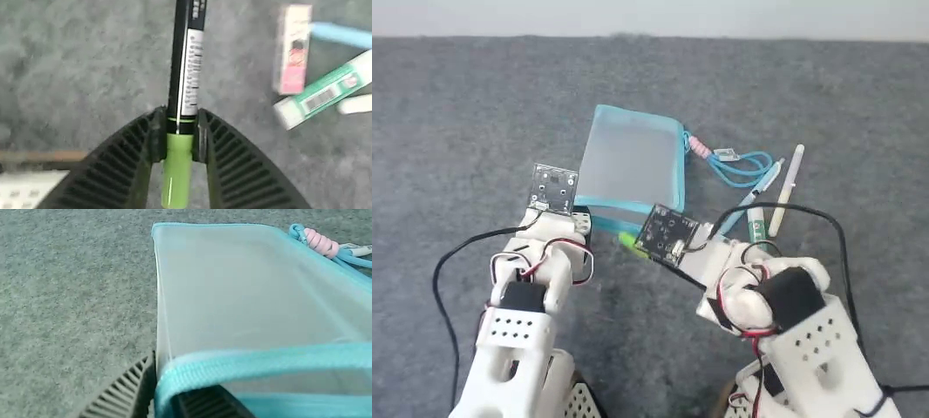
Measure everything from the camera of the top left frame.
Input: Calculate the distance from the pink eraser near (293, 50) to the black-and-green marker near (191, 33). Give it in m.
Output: 0.120 metres
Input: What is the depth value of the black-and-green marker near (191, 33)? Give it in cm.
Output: 12.3 centimetres
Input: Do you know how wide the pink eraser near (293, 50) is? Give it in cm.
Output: 2.0 centimetres
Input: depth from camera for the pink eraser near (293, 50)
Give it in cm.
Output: 22.5 centimetres
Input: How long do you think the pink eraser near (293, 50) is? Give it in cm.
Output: 6.0 centimetres
